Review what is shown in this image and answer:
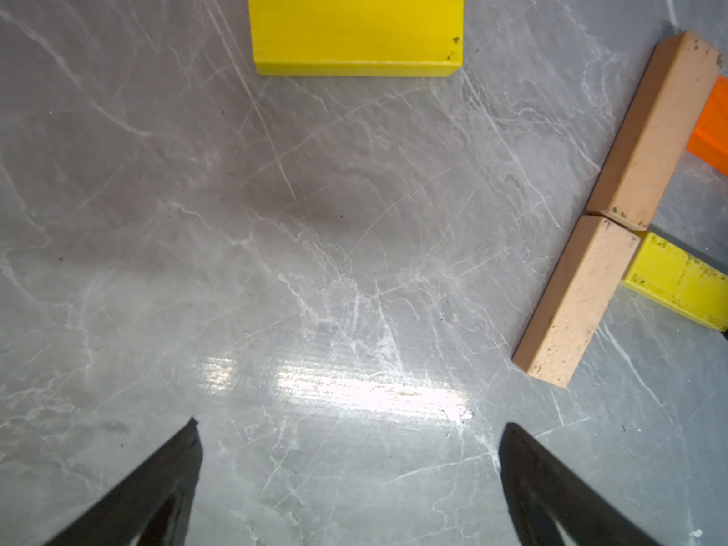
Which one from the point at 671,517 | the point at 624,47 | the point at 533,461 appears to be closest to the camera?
the point at 533,461

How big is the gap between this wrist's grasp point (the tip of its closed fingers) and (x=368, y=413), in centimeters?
8.4

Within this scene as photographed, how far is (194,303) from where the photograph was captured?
0.473ft

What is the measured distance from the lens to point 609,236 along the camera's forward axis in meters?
0.168

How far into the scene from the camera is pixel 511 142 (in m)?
0.161

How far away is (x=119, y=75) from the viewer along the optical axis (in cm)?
12.0

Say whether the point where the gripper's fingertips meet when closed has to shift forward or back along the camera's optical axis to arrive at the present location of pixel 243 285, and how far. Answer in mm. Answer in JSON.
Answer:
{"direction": "forward", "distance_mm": 51}

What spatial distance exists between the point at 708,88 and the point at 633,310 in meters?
0.116

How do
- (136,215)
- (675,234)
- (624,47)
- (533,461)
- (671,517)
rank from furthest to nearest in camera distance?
(671,517), (675,234), (624,47), (136,215), (533,461)

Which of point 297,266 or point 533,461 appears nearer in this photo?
point 533,461

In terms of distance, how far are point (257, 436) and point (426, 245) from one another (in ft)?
0.434

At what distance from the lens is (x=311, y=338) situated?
6.30 inches

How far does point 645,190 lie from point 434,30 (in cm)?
13.6

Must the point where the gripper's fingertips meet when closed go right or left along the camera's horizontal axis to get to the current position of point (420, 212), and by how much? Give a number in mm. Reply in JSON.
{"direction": "right", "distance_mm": 32}

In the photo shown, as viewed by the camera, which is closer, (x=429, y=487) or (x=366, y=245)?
(x=366, y=245)

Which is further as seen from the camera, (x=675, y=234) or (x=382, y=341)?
(x=675, y=234)

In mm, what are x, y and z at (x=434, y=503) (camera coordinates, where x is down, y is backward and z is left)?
(137, -199, -44)

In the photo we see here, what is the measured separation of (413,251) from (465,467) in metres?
0.137

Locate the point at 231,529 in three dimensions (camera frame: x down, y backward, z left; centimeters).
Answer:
(13.6, -17.2, 7.5)

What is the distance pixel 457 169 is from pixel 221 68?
11.8 centimetres

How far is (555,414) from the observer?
0.204 metres

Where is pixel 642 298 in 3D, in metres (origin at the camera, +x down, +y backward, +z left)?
(0.015, -0.200, -0.175)

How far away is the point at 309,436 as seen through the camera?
0.171 meters

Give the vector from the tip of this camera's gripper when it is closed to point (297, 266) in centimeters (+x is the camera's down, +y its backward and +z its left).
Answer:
(-5.2, -5.5, 3.0)

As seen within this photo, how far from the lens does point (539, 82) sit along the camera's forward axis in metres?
0.158

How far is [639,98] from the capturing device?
167 millimetres

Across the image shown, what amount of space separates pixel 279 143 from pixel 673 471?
0.345 metres
